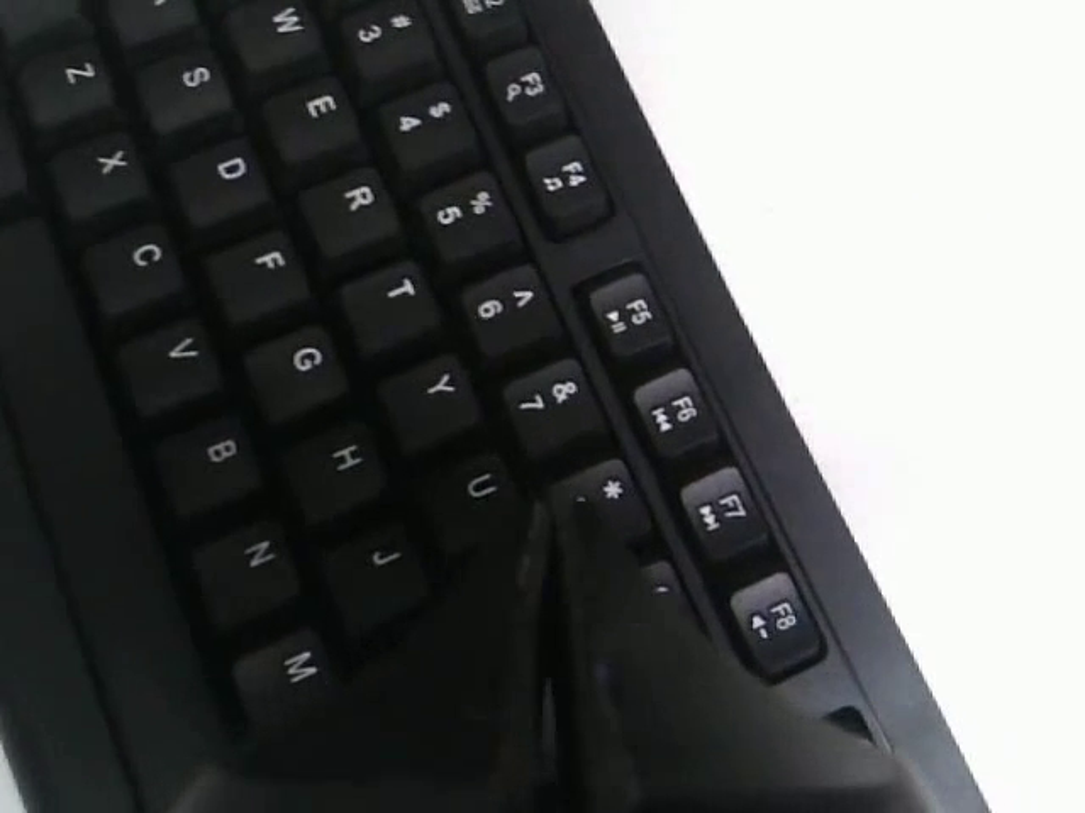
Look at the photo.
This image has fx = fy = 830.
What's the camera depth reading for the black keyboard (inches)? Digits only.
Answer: 5.8
